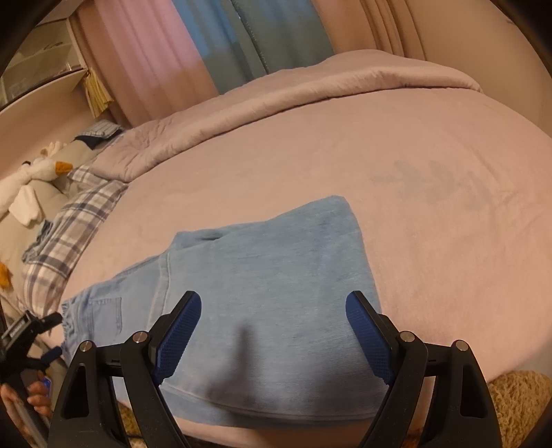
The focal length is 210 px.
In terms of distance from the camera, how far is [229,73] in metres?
1.071

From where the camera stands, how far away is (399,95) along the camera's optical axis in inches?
16.84

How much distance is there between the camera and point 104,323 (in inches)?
8.62

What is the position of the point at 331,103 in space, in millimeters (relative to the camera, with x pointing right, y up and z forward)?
(161, 383, 511)

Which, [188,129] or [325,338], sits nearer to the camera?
[325,338]

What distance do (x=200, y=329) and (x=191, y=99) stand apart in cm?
155.5

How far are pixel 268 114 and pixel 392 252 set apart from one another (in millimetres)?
603

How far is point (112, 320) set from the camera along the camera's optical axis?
217mm

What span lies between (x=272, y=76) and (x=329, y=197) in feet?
3.868

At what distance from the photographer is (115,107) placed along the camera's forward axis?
105.5 centimetres

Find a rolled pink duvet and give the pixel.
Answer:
(276, 93)

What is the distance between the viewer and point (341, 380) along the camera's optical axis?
0.351ft

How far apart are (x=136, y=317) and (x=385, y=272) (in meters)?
0.275

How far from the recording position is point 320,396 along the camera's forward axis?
104mm

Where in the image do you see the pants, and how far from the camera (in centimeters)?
(276, 286), 17.7 centimeters

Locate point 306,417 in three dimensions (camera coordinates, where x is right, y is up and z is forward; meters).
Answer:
(0.020, -0.114, 0.096)

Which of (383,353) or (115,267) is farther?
(115,267)

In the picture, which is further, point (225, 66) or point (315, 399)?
point (225, 66)

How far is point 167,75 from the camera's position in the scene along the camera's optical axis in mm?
1032
